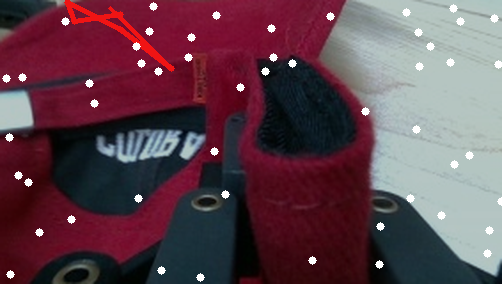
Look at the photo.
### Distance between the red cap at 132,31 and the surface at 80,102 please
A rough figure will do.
roughly 56 mm

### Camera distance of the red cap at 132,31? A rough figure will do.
It's roughly 207 mm from the lens.

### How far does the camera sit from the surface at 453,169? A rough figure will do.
The depth is 139 mm.

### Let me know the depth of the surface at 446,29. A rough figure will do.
I'd say 175 mm.

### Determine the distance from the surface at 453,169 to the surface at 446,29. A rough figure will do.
Roughly 73 mm in a straight line.

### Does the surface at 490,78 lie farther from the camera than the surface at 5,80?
nope

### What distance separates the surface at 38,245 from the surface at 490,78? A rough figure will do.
About 201 mm, straight-line.

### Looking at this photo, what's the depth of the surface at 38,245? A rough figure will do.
165 mm.

